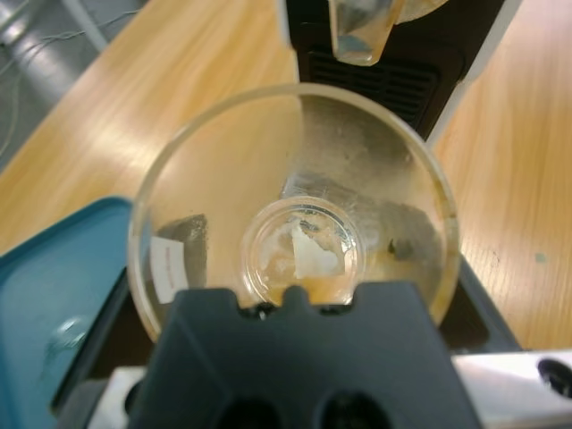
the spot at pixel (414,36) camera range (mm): 114
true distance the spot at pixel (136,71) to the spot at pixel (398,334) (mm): 403
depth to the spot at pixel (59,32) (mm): 1677
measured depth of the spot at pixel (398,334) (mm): 48
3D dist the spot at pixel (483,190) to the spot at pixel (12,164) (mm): 479
